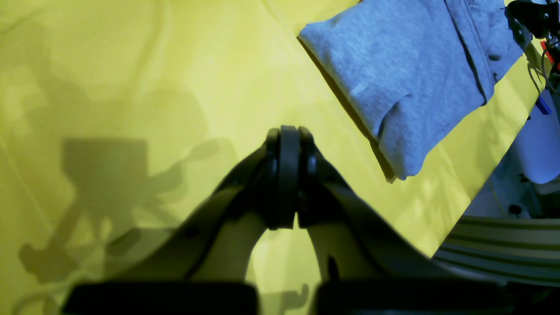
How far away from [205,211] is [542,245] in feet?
1.267

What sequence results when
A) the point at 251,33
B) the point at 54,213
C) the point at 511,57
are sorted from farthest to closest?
the point at 511,57
the point at 251,33
the point at 54,213

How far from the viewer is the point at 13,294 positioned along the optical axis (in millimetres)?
133

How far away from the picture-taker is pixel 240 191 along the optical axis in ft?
0.267

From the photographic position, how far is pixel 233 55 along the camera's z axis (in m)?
0.208

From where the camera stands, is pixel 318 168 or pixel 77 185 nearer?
pixel 318 168

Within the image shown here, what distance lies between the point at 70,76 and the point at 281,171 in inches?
6.67

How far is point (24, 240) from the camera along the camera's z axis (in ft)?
0.455

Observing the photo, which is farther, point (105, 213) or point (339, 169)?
point (339, 169)

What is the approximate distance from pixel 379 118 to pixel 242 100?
137 millimetres

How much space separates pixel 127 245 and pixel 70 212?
40 millimetres

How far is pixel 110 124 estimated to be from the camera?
165 millimetres

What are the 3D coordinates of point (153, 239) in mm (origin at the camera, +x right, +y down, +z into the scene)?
(-91, 55, 164)

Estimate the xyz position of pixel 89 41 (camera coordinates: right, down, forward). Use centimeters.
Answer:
(-13.9, -8.4, 16.7)

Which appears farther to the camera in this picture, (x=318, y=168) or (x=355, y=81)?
(x=355, y=81)

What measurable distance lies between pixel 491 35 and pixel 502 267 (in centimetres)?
34.8

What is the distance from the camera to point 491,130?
36.3 cm

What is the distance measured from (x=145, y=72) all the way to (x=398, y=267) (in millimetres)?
202

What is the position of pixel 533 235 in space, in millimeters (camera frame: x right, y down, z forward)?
(302, 92, 283)

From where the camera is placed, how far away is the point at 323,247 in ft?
0.289

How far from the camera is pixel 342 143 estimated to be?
0.790 ft

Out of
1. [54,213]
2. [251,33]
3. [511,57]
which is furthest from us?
[511,57]

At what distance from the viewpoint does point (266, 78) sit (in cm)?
21.6
